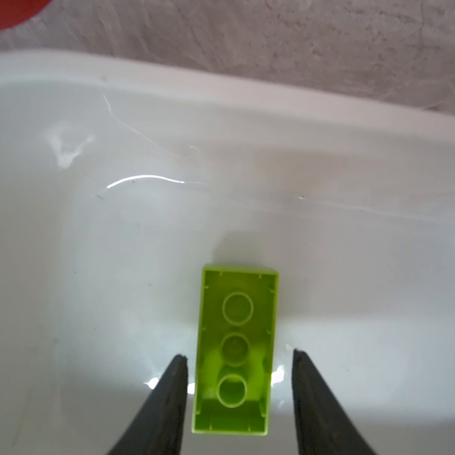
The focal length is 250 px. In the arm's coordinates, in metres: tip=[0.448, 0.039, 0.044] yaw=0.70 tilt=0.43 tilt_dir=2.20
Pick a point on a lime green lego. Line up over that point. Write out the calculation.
Lime green lego: at (236, 311)
Where the gripper would land: (241, 358)
Gap right in the image: about -0.002 m
Gap up in the image: about 0.018 m
Image right, in the arm's axes = (cos(yaw), sin(yaw)) = (cos(0.70), sin(0.70)) = (0.765, 0.644)
Image up, in the arm's axes = (-sin(yaw), cos(yaw)) = (-0.644, 0.765)
Move = gap right * image right + gap up * image up = -0.002 * (0.765, 0.644) + 0.018 * (-0.644, 0.765) = (-0.013, 0.012) m
Target = tip + move = (0.448, 0.039) + (-0.013, 0.012) = (0.435, 0.051) m
Distance to move = sqrt((-0.013)^2 + 0.012^2) = 0.018 m
Already lined up (within 0.02 m)? 0.018 < 0.02, so yes
